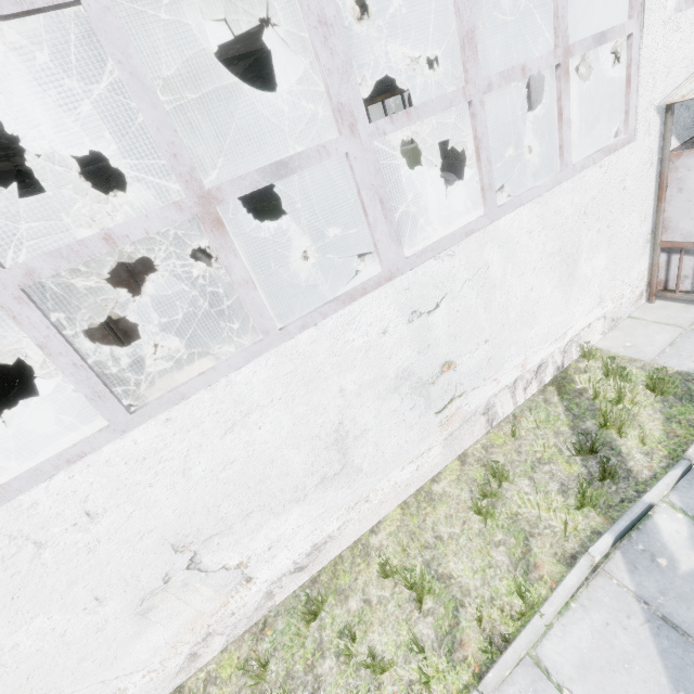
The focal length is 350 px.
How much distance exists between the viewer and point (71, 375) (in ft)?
7.75

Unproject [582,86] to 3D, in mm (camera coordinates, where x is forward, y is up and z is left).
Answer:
(27438, 20621, -18649)

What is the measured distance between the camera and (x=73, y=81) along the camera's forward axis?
7.51 meters

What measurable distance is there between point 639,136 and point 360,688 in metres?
7.01

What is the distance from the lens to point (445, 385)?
13.6ft

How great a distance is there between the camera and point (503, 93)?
25.3m

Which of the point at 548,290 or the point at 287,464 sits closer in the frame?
the point at 287,464

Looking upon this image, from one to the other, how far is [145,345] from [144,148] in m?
13.3

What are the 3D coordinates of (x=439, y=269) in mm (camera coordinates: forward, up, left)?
(3590, 802, -959)

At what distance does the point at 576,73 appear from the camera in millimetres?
8836

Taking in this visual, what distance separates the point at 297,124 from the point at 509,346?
1992 centimetres

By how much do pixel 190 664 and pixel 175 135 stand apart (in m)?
4.81

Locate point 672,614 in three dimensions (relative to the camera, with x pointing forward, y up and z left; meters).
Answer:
(2.77, -2.14, -2.60)

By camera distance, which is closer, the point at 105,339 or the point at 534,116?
the point at 105,339

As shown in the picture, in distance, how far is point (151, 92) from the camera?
2.13 m

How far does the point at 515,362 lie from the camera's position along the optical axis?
4.70 meters

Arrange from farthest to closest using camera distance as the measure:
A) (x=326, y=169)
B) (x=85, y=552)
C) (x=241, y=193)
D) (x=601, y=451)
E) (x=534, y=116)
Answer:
(x=326, y=169)
(x=534, y=116)
(x=601, y=451)
(x=85, y=552)
(x=241, y=193)

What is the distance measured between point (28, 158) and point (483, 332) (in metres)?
15.2

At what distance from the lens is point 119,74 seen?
207 cm

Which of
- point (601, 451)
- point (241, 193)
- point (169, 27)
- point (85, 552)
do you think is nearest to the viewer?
point (241, 193)

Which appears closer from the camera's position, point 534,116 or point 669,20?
point 669,20

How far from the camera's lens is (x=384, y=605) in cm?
351

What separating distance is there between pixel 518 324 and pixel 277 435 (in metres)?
3.33
